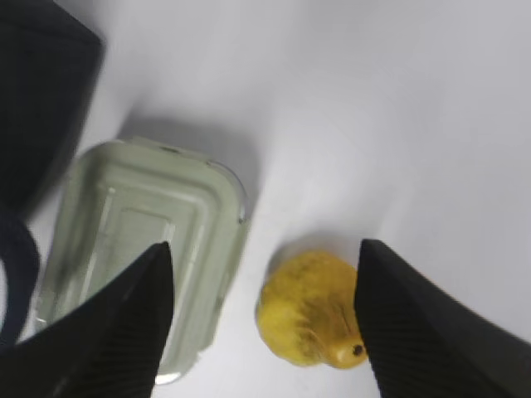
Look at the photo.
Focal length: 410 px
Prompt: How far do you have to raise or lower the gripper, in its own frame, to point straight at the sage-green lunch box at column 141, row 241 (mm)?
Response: 52 millimeters down

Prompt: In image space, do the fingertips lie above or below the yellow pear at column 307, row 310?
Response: above

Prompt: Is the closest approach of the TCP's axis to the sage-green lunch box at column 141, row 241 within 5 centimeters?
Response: nope

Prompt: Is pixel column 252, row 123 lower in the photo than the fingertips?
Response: nope

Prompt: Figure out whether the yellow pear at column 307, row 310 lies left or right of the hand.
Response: right

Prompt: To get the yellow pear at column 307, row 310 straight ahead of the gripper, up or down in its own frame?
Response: down

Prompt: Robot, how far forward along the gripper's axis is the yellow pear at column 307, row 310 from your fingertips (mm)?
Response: 84 millimeters

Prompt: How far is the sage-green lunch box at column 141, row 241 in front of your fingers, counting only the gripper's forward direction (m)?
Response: 0.098 meters

